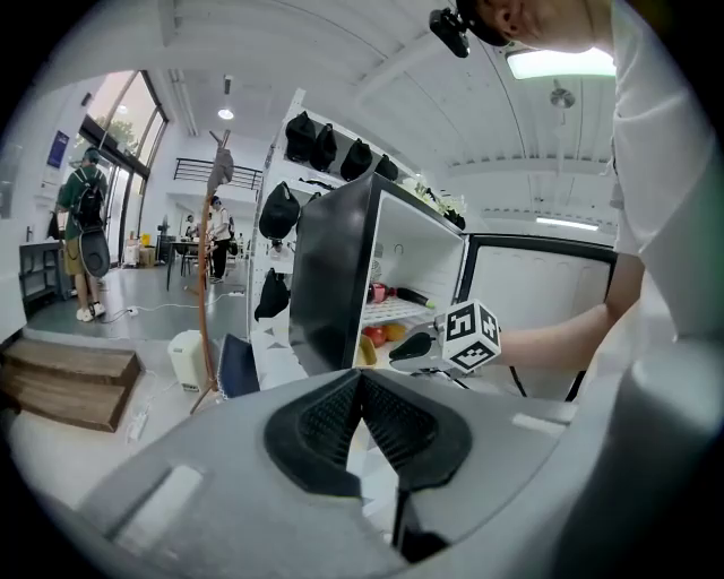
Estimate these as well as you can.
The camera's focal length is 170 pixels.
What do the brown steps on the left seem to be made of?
They seem to be made of wood.

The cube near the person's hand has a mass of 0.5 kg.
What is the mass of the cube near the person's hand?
0.5 kg

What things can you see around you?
I can see an open fridge with food inside, a cube by a person's arm, black bags or caps on a rack, a wooden stand, brown steps and a few people in the background.

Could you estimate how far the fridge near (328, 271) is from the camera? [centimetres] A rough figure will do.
33cm.

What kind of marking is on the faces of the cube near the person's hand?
Black and white square marker patterns

